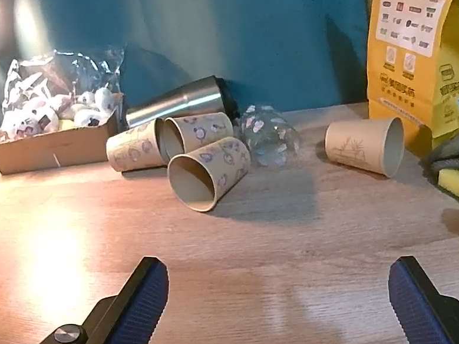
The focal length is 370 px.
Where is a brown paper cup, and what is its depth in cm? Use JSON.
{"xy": [213, 172], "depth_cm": 40.3}
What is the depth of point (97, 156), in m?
0.558
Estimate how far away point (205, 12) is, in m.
0.574
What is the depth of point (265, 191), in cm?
45.5
